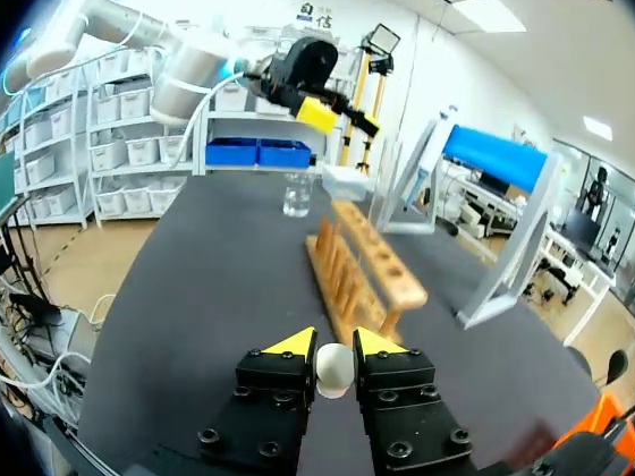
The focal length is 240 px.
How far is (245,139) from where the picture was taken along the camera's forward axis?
2.12m

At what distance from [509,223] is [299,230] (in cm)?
366.7

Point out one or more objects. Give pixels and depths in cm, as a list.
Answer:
- white stopper (332, 367): 8.7 cm

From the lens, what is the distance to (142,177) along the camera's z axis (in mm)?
1750

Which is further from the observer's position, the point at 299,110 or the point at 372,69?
the point at 372,69

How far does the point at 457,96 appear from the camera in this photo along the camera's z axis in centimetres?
237.3

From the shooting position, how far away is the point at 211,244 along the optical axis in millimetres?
388

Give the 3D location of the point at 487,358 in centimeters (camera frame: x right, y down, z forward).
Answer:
(22.1, 16.0, 22.7)

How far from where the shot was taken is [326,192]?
708mm

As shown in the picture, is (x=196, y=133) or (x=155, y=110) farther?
(x=196, y=133)

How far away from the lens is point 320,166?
205.6 centimetres

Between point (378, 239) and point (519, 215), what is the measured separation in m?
1.74

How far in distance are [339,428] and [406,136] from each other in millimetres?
2944

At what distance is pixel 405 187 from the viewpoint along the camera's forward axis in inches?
18.66

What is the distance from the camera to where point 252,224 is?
18.46 inches

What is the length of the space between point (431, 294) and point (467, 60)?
3581mm

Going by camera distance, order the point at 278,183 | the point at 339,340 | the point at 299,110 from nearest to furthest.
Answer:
the point at 299,110
the point at 339,340
the point at 278,183

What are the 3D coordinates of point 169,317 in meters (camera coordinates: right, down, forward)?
(-0.181, 0.094, 0.238)
